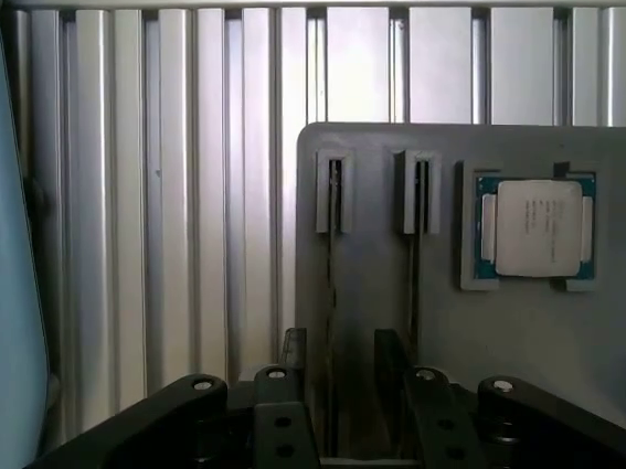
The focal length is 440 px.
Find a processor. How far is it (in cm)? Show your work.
Pixel: (534, 225)
Edge pixels: (474, 226), (593, 226)
Apparent span = 593 - 474 = 119 px
Actual span ≈ 5.3 cm
Depth = focal length · actual span / apparent span = 440 · 5.3 / 119 = 19.6 cm
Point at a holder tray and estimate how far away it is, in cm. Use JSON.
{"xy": [375, 294], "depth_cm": 20.2}
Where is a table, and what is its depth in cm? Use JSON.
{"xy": [177, 216], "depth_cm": 21.1}
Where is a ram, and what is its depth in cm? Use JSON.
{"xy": [330, 270], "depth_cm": 19.9}
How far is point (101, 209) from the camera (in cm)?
21.1
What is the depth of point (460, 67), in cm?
20.9
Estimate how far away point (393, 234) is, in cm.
20.2
